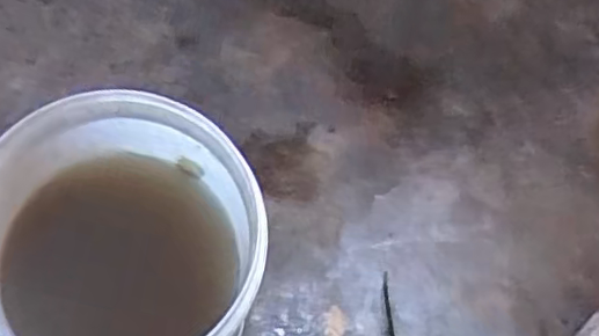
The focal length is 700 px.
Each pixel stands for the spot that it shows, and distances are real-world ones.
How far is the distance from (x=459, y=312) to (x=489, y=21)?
1.368 feet

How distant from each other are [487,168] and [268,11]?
1.154 ft

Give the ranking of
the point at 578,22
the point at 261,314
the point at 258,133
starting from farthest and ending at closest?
the point at 578,22 → the point at 258,133 → the point at 261,314

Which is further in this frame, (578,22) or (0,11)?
(578,22)

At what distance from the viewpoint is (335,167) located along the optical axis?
887 mm

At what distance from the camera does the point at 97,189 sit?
796 millimetres

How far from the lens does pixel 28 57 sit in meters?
0.872

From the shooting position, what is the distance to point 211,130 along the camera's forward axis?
61.8 cm

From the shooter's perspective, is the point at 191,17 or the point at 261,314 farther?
the point at 191,17

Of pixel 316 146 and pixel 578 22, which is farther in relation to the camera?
pixel 578 22

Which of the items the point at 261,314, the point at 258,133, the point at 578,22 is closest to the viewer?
the point at 261,314

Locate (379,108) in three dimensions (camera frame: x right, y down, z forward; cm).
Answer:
(10.1, -7.9, 92.6)

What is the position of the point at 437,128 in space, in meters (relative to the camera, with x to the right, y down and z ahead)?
(0.174, -0.053, 0.926)

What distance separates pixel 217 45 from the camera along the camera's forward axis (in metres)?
0.929

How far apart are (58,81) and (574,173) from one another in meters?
0.661

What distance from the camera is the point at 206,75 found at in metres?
0.910

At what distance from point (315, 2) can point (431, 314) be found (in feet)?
1.439

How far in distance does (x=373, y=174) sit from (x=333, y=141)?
64mm

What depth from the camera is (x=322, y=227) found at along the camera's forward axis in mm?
859

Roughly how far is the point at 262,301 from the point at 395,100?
0.319m

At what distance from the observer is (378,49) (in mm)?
967

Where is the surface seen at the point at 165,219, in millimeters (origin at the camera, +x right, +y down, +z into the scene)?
(-157, 60, 807)

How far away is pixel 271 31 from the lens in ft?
3.077
